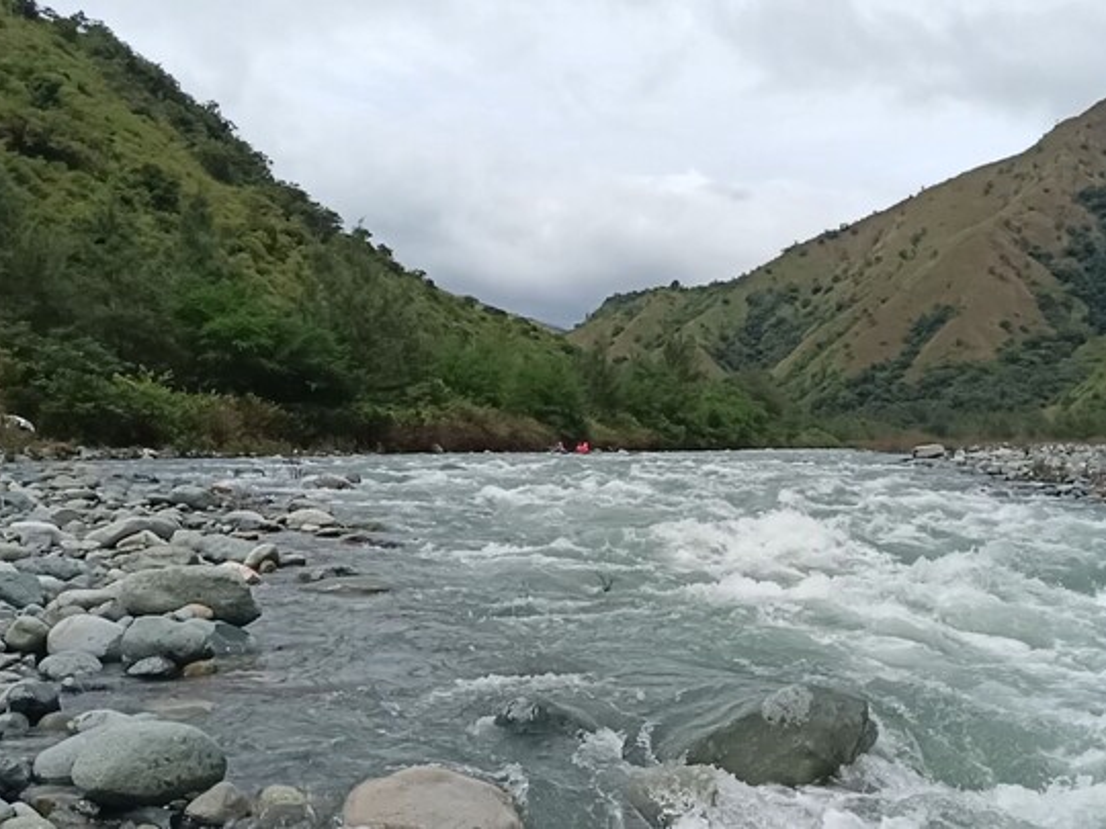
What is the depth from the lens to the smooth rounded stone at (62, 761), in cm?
539.1
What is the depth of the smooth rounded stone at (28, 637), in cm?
754.7
